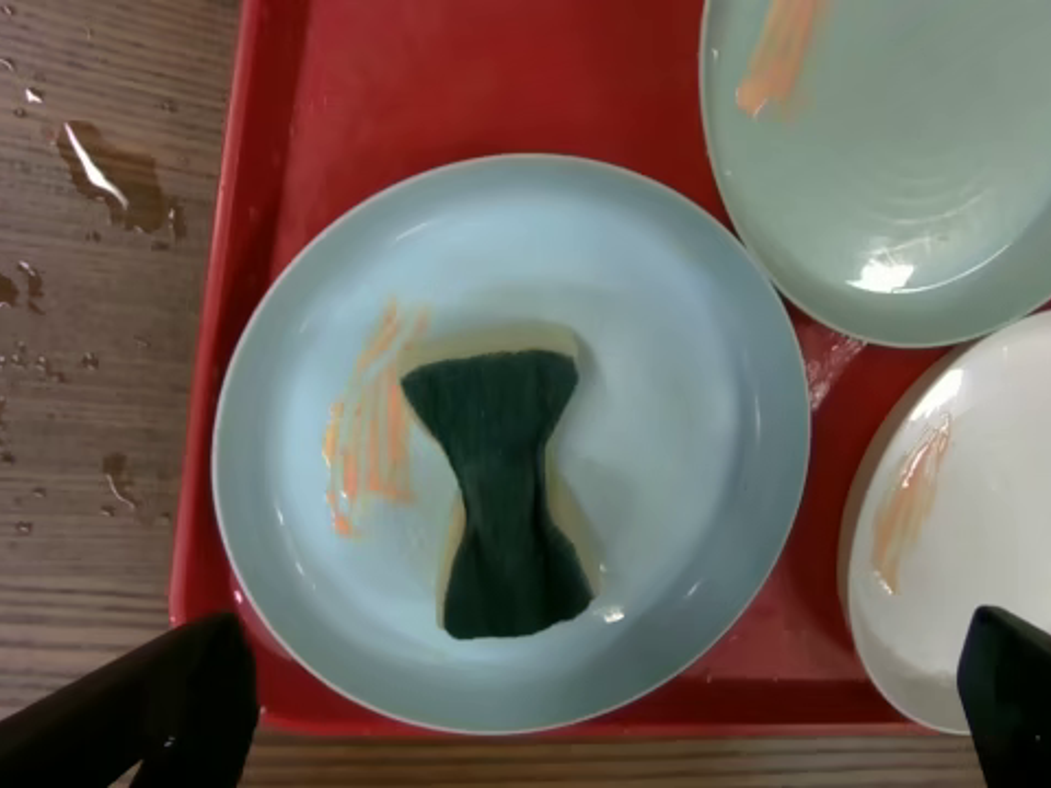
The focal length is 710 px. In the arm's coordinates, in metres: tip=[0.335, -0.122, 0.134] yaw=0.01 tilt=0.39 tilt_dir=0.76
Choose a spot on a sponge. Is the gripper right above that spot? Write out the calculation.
Sponge: at (487, 384)
Spot straight below the gripper: (487, 440)
Gap right in the picture: about 0.001 m
Gap up in the picture: about 0.016 m
Picture right, in the arm's axes = (cos(yaw), sin(yaw)) = (cos(0.01), sin(0.01)) = (1.000, 0.010)
Picture up, in the arm's axes = (-sin(yaw), cos(yaw)) = (-0.010, 1.000)
Move = gap right * picture right + gap up * picture up = 0.001 * (1.000, 0.010) + 0.016 * (-0.010, 1.000) = (0.001, 0.016) m
Target = tip + move = (0.335, -0.122) + (0.001, 0.016) = (0.336, -0.106) m
Distance to move = sqrt(0.001^2 + 0.016^2) = 0.016 m
Lined up (within 0.02 m)? 0.016 < 0.02, so yes
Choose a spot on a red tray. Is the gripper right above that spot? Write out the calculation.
Red tray: at (390, 88)
Spot straight below the gripper: (487, 440)
Gap right in the picture: about -0.022 m
Gap up in the picture: about 0.098 m
Picture right, in the arm's axes = (cos(yaw), sin(yaw)) = (cos(0.01), sin(0.01)) = (1.000, 0.010)
Picture up, in the arm's axes = (-sin(yaw), cos(yaw)) = (-0.010, 1.000)
Move = gap right * picture right + gap up * picture up = -0.022 * (1.000, 0.010) + 0.098 * (-0.010, 1.000) = (-0.023, 0.098) m
Target = tip + move = (0.335, -0.122) + (-0.023, 0.098) = (0.312, -0.024) m
Distance to move = sqrt((-0.023)^2 + 0.098^2) = 0.101 m
Lined up (within 0.02 m)? 0.101 >= 0.02, so no
